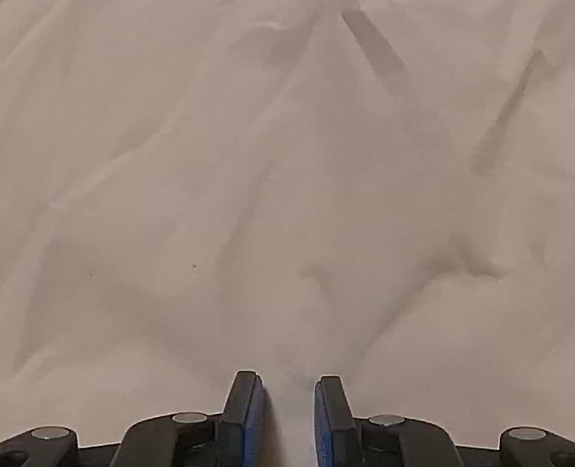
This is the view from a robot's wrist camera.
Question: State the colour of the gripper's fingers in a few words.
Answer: Dark grey or black

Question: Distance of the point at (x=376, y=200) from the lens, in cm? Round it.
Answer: Somewhere near 17 cm.

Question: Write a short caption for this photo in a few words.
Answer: Open gripper over wrinkled beige material

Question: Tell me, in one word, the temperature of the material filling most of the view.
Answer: Unknown

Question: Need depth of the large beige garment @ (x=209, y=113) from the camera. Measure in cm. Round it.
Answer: Roughly 18 cm.

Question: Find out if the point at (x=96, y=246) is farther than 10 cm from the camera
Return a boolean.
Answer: true

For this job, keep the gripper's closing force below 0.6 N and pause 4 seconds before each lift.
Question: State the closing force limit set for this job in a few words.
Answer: Below 0.6 N

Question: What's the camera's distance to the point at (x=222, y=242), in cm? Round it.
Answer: It's roughly 17 cm from the lens.

